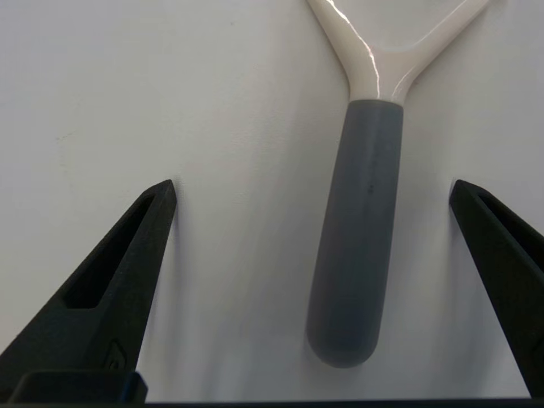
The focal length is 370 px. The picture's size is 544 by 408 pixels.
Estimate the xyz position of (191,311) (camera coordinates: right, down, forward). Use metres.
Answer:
(-0.029, 0.039, 0.135)

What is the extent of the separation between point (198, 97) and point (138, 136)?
0.025 meters

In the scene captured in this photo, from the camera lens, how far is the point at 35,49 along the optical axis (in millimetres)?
128

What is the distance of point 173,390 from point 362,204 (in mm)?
100

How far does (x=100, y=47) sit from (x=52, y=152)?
40 mm

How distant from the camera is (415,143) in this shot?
4.95 inches

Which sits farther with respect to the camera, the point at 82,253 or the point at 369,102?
the point at 82,253

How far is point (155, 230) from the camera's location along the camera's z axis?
0.334 ft

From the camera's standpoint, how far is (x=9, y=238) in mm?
135

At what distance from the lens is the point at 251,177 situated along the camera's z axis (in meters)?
0.129

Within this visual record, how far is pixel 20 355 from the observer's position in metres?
0.064

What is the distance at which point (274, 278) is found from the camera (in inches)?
5.21

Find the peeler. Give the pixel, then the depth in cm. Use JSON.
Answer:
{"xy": [358, 238], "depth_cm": 11.0}

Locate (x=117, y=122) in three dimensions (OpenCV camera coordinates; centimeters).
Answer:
(-5.3, -2.8, 12.9)

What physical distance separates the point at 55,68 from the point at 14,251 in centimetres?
6.7

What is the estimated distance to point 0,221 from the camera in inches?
5.29
